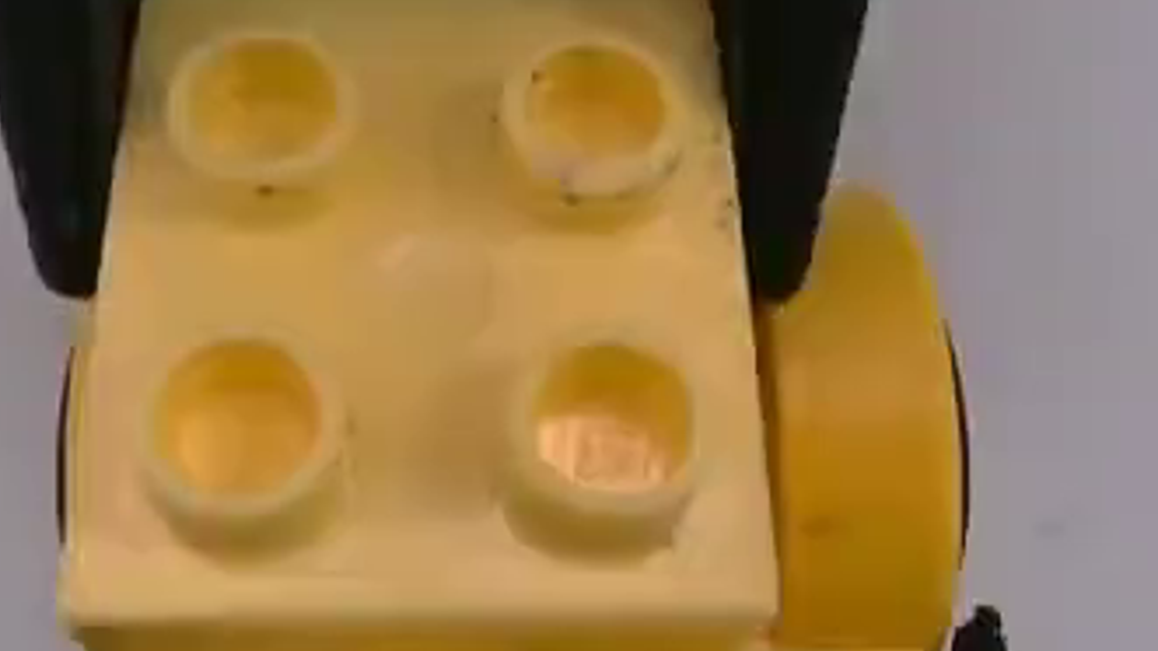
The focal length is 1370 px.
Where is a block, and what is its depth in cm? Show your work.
Position in the image: (421, 383)
Endpoints: (92, 315), (742, 282)
Size in the image = sqrt((742 - 92)^2 + (315 - 282)^2) = 651 px
Actual size: about 3.2 cm
Distance from the camera = focal length * actual size / size in the image = 1370 * 3.2 / 651 = 6.7 cm
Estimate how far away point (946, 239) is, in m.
0.13
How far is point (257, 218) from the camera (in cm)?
6.9
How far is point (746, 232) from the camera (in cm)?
7.5
